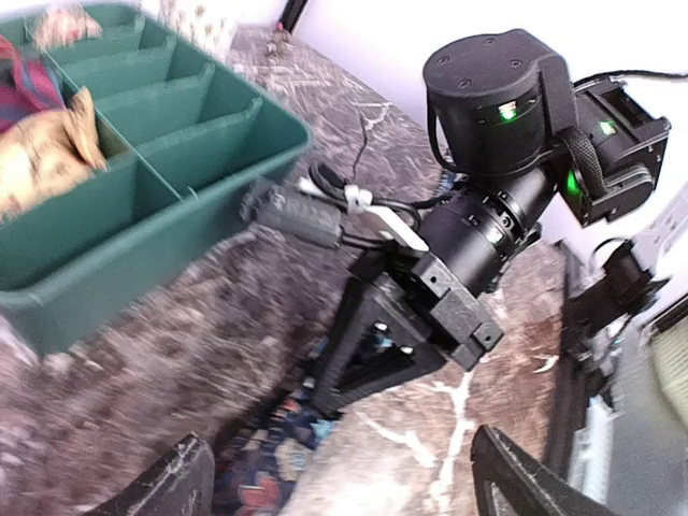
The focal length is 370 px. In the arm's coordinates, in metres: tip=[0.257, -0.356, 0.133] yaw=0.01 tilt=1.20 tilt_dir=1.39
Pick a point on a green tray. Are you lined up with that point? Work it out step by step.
Green tray: at (189, 133)
Going straight down, the gripper lands at: (263, 486)
Offset right in the picture ≈ -0.088 m
Offset up in the picture ≈ 0.190 m
Picture right, in the arm's axes = (cos(yaw), sin(yaw)) = (cos(0.01), sin(0.01)) = (1.000, 0.010)
Picture up, in the arm's axes = (-sin(yaw), cos(yaw)) = (-0.010, 1.000)
Move = offset right * picture right + offset up * picture up = -0.088 * (1.000, 0.010) + 0.190 * (-0.010, 1.000) = (-0.090, 0.189) m
Goal = tip + move = (0.257, -0.356) + (-0.090, 0.189) = (0.167, -0.167) m
Length of the move = sqrt((-0.090)^2 + 0.189^2) = 0.209 m
Lined up (within 0.02 m)? 0.209 >= 0.02, so no
